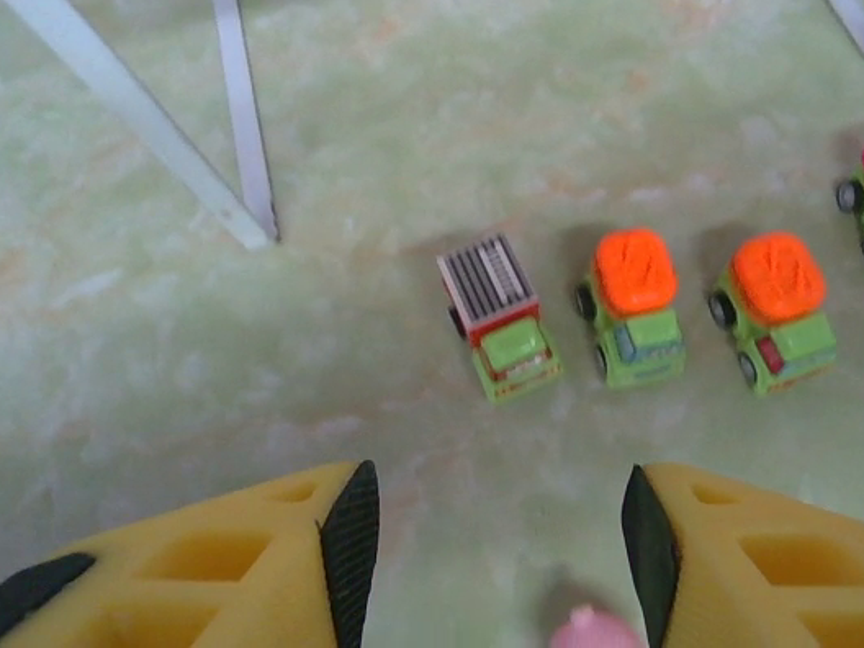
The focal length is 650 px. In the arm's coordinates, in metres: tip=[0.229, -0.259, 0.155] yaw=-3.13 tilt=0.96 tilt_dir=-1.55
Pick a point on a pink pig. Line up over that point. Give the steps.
Pink pig: at (585, 622)
Where the gripper would land: (513, 518)
Gap right in the image ~ 0.022 m
Gap up in the image ~ -0.029 m
Image right, in the arm's axes = (cos(yaw), sin(yaw)) = (cos(-3.13), sin(-3.13)) = (-1.000, -0.012)
Image up, in the arm's axes = (-sin(yaw), cos(yaw)) = (0.012, -1.000)
Move = gap right * image right + gap up * image up = 0.022 * (-1.000, -0.012) + (-0.029) * (0.012, -1.000) = (-0.022, 0.029) m
Target = tip + move = (0.229, -0.259) + (-0.022, 0.029) = (0.207, -0.230) m
Distance to move = sqrt((-0.022)**2 + 0.029**2) = 0.036 m
Already lined up (within 0.02 m)? 0.036 >= 0.02, so no
